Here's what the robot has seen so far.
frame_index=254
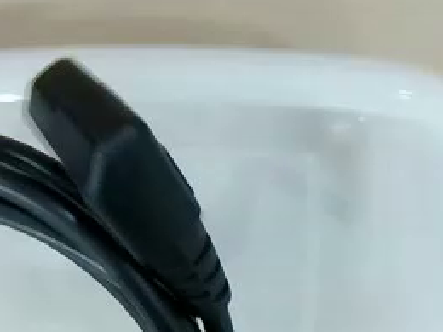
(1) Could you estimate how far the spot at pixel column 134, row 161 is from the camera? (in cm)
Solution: 10.6cm
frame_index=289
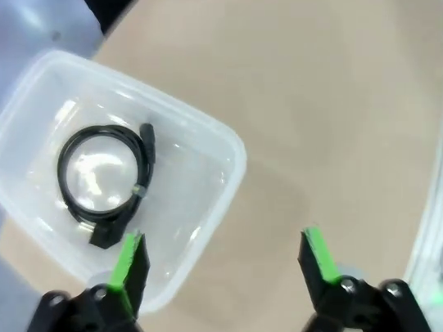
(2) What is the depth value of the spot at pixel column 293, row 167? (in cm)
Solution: 39.7cm
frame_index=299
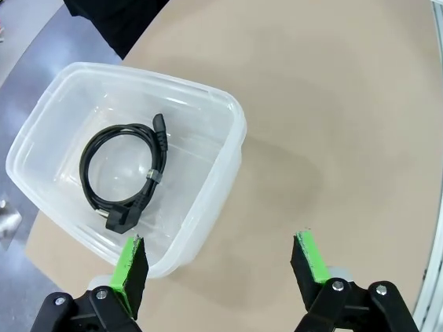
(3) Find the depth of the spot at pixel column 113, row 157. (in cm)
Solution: 43.5cm
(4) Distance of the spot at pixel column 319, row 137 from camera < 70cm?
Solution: yes
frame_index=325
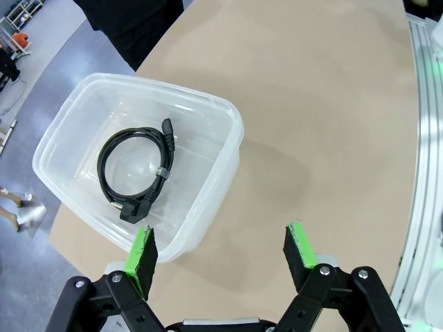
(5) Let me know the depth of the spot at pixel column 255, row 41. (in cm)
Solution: 48.7cm
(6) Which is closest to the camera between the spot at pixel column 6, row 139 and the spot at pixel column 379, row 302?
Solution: the spot at pixel column 379, row 302
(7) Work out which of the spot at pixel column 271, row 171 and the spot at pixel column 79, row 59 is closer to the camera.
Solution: the spot at pixel column 271, row 171
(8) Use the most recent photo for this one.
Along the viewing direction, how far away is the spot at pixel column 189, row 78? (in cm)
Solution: 48.5cm
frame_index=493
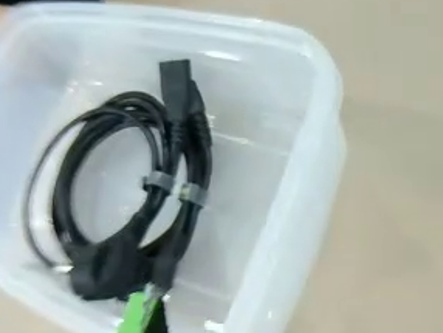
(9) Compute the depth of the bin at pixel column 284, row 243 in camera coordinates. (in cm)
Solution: 29.1cm
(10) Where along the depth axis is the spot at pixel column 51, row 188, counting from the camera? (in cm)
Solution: 50.9cm
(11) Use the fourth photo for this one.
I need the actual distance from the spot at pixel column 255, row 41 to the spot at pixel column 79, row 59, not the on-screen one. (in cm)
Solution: 255.7cm
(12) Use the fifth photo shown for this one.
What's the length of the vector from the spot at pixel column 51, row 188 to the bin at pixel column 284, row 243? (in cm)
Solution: 29.1cm
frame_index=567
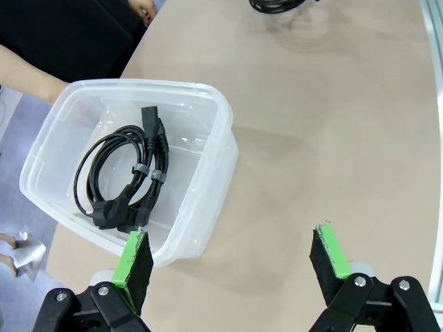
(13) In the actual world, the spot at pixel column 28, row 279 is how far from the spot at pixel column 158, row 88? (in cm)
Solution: 205.5cm
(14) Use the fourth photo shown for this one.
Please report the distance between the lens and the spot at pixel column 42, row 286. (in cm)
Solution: 137.1cm
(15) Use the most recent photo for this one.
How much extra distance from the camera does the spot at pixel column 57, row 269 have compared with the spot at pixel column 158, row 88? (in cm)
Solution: 8.8cm
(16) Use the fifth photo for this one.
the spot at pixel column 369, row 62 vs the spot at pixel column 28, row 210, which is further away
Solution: the spot at pixel column 28, row 210
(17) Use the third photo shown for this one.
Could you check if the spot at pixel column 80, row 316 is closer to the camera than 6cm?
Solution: no
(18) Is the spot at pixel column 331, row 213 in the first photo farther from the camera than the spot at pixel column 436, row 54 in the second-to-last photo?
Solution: no
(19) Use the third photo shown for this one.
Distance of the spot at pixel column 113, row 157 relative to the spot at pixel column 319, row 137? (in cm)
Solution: 31.6cm
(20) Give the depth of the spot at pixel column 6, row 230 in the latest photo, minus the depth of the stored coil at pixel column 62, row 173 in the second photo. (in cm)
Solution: 156.6cm
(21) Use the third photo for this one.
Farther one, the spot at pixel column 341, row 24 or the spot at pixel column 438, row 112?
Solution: the spot at pixel column 341, row 24
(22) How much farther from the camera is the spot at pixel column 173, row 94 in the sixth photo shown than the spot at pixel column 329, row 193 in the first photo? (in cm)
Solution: 9.5cm
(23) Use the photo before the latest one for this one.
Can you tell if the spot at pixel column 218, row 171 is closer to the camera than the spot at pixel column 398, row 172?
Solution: no
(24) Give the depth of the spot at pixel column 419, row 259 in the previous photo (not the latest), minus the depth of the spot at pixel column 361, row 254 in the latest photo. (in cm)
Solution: 5.0cm
